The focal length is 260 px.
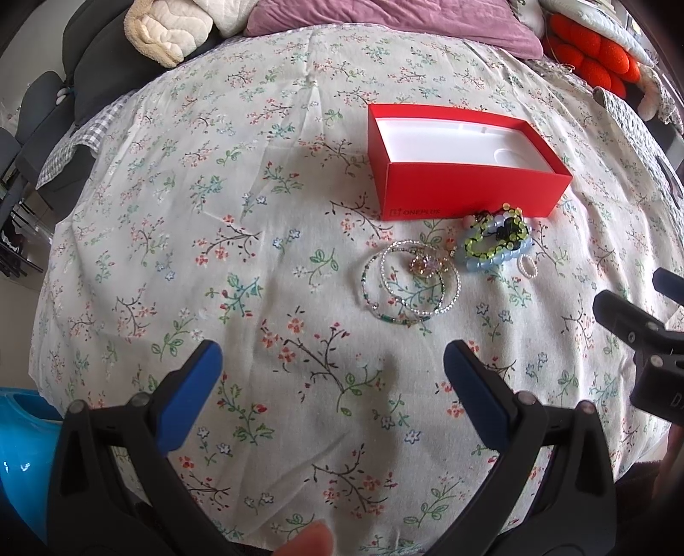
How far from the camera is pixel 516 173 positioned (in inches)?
6.09

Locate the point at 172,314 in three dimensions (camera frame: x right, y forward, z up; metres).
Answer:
(-0.124, 0.177, -0.036)

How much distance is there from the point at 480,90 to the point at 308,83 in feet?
0.89

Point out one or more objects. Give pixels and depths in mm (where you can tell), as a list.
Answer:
- open red box [463, 164]: 154 mm
- floral bedspread [240, 223]: 216 mm
- small sparkly charm [425, 265]: 190 mm
- thin beaded bangles [410, 284]

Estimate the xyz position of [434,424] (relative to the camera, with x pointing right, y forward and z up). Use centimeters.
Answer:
(6.3, 13.0, -9.4)

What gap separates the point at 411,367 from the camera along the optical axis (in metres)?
0.15

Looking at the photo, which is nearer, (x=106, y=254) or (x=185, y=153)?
(x=106, y=254)

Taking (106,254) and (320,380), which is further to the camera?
(106,254)

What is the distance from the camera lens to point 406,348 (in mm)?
157

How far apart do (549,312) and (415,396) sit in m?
0.13

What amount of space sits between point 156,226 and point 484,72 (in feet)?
1.80

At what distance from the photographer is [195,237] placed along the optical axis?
0.21 metres

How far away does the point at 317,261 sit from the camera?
0.644 ft

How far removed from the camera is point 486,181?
0.17 metres

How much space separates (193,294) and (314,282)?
0.10 meters

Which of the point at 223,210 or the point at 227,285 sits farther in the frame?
the point at 223,210

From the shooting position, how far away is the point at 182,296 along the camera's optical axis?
0.606 ft

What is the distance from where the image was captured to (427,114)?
0.21 m
